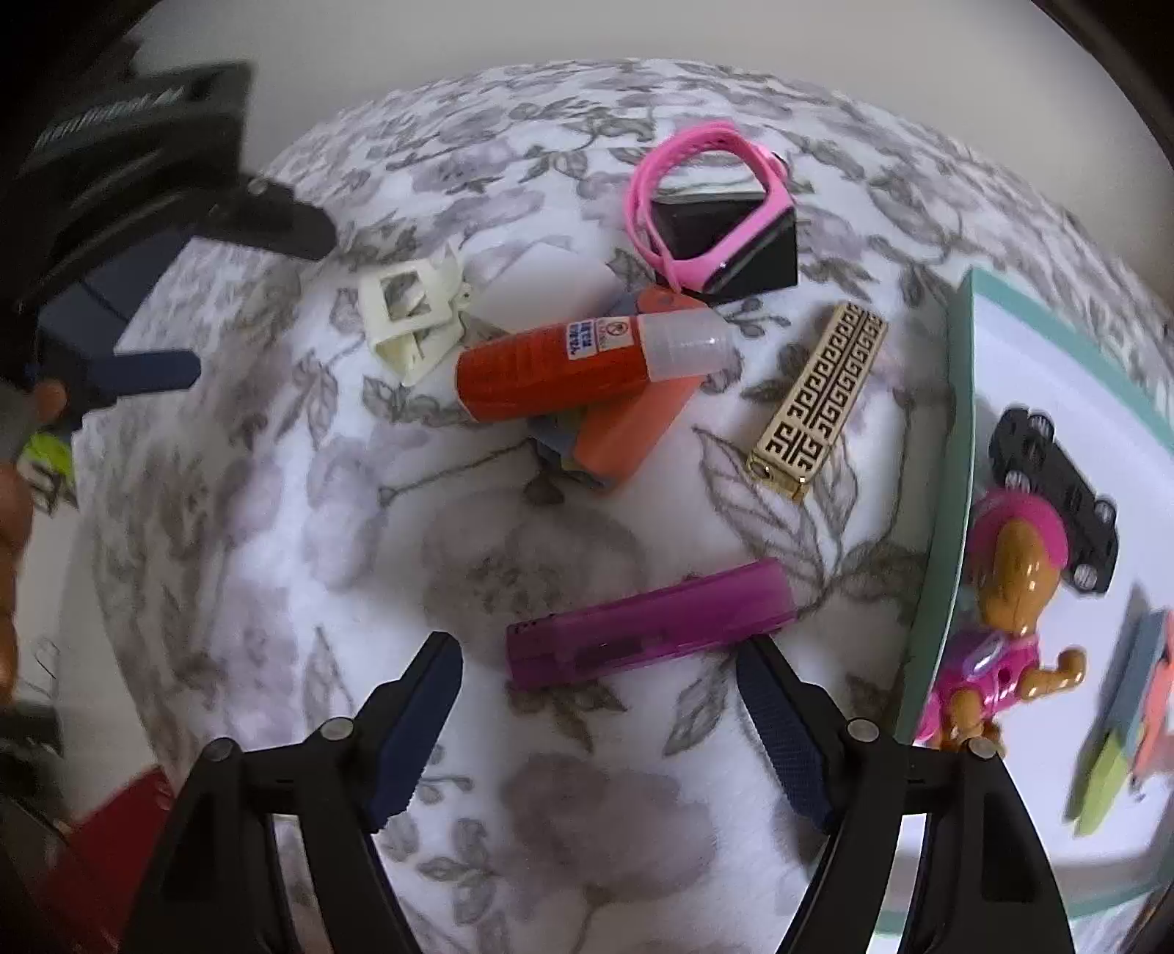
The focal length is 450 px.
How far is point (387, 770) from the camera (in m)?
0.07
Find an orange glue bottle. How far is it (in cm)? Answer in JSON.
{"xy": [548, 369], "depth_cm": 11.3}
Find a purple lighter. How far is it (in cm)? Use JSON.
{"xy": [715, 610], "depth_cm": 11.5}
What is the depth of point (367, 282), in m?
0.16
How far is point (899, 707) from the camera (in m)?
0.09
